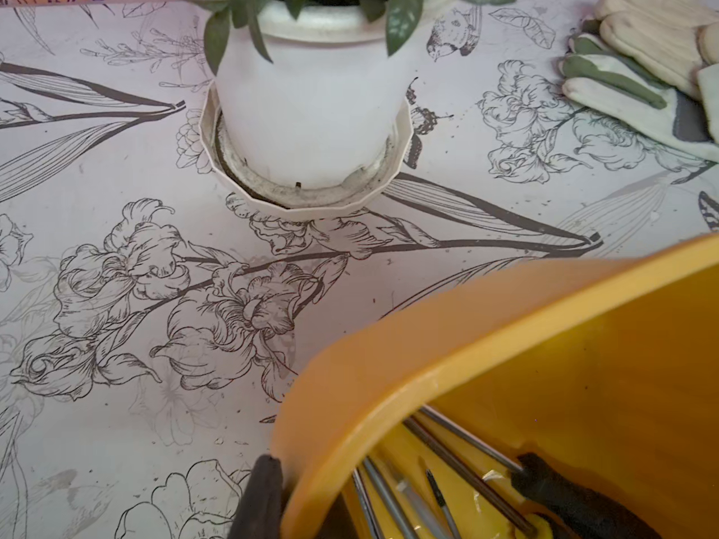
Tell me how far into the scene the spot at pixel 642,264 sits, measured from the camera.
roughly 3.3 in
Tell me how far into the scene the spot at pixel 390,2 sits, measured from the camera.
roughly 5.1 in
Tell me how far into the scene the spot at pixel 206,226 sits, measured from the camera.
roughly 10.3 in
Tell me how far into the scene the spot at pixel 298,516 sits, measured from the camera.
roughly 2.6 in
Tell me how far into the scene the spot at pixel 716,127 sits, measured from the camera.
roughly 13.8 in
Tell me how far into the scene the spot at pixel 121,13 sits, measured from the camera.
roughly 13.0 in
